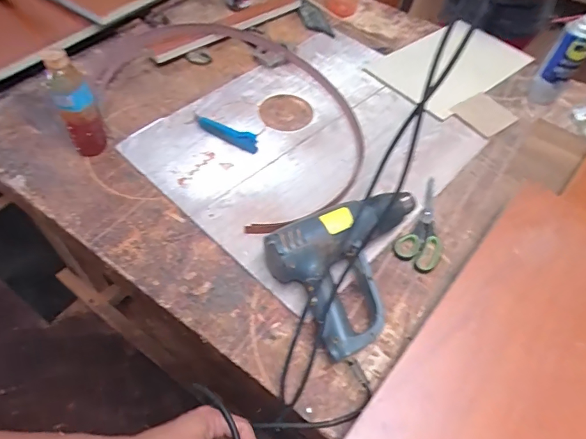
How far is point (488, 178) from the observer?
0.77 metres

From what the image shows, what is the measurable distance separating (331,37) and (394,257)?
609 mm

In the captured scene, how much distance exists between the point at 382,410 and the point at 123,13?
105.1cm

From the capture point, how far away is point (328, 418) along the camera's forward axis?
1.707 feet

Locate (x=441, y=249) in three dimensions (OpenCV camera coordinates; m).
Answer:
(0.237, 0.047, 0.669)

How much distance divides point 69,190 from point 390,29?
0.83m

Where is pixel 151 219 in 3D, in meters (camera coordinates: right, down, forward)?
(-0.230, -0.001, 0.682)

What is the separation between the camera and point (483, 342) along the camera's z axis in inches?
20.33

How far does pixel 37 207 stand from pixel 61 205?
49 millimetres

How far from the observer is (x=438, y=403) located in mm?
478

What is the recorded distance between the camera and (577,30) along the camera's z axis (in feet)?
2.65

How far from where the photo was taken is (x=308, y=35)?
40.13 inches

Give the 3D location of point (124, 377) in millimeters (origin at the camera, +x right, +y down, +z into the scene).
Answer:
(-532, 499, 1325)

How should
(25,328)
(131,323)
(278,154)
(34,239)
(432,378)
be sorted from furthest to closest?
(25,328) → (131,323) → (34,239) → (278,154) → (432,378)

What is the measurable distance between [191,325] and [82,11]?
32.39 inches

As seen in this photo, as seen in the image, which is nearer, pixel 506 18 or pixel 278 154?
pixel 278 154

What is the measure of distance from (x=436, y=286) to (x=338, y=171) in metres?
0.25

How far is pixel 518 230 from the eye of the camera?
60.6cm

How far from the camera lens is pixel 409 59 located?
994 millimetres

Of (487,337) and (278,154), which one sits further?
(278,154)

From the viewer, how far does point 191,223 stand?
0.69 m

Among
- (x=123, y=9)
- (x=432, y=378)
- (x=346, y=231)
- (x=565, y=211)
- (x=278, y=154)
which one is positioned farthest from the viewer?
(x=123, y=9)

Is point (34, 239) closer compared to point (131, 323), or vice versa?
point (34, 239)
